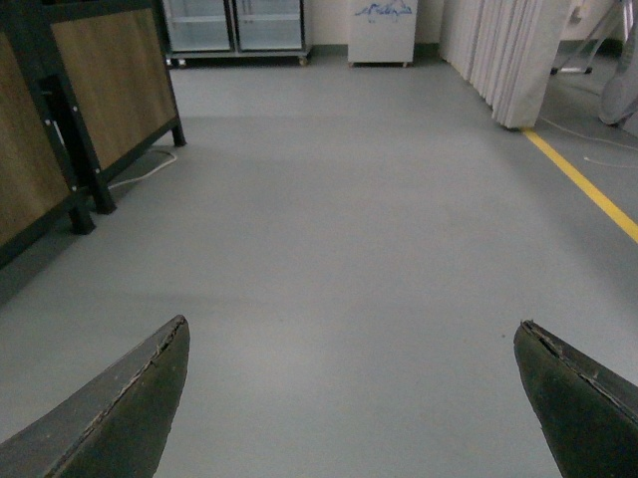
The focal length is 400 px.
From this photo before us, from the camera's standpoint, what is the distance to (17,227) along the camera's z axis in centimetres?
100.3

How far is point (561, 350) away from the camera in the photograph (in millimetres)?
84

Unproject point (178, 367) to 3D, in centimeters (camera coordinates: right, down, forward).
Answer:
(-3.2, 2.9, 9.1)

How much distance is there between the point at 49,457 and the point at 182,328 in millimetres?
39

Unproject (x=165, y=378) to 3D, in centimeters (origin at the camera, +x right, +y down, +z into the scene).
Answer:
(-3.3, 2.9, 8.5)

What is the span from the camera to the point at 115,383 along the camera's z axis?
0.073 meters

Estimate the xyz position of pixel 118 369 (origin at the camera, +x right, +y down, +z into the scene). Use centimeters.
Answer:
(-3.9, 2.5, 7.7)

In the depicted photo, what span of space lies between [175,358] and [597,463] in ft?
0.286

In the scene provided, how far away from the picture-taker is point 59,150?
1135 millimetres

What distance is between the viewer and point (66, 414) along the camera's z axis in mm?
66

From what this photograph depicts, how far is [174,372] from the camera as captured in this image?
8.9 centimetres

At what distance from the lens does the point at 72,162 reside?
1233 mm

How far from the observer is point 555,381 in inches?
3.29

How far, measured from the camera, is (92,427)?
0.064 meters

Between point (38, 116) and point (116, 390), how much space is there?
1.286 m
